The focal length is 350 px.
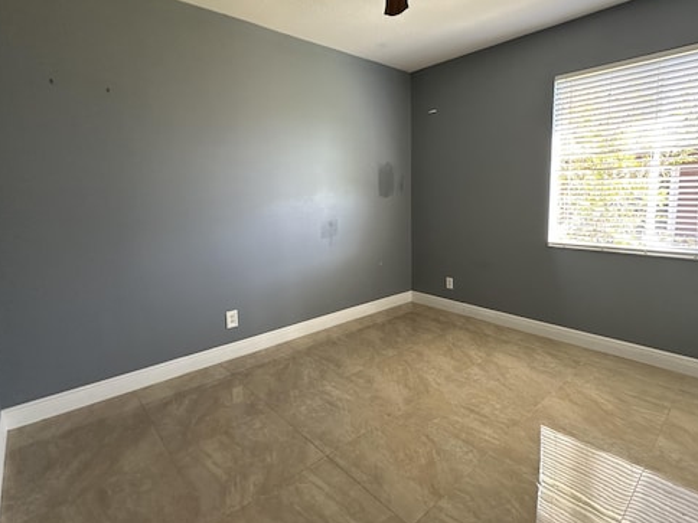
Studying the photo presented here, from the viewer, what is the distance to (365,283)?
3.74 meters

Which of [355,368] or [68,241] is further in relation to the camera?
[355,368]

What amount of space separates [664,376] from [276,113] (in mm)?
3441

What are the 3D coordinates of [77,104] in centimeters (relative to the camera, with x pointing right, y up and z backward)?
(-154, 92, -215)

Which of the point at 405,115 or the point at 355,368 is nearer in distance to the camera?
the point at 355,368

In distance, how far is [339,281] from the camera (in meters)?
3.52

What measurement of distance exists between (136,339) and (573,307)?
325cm

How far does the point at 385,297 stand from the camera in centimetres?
394

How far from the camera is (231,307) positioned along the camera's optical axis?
9.41 feet

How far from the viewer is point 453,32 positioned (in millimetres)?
2705

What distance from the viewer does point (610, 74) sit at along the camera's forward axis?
2.32 meters

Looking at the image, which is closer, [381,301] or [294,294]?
[294,294]

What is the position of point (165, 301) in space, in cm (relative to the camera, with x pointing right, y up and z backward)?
(-123, -26, -257)

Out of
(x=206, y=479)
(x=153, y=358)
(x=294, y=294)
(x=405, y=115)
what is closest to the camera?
(x=206, y=479)

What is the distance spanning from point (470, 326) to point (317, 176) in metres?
2.02

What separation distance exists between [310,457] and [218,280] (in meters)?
1.50

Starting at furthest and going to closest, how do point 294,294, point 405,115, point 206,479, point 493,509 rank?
1. point 405,115
2. point 294,294
3. point 206,479
4. point 493,509

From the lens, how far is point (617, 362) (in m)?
2.46

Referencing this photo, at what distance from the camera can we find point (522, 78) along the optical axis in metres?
2.81

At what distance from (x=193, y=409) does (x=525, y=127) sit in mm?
3252

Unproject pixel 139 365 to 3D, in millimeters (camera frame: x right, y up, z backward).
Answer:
(-1358, -673, -2520)

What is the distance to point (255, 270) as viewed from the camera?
2.96 meters

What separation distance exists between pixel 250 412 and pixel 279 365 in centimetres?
58
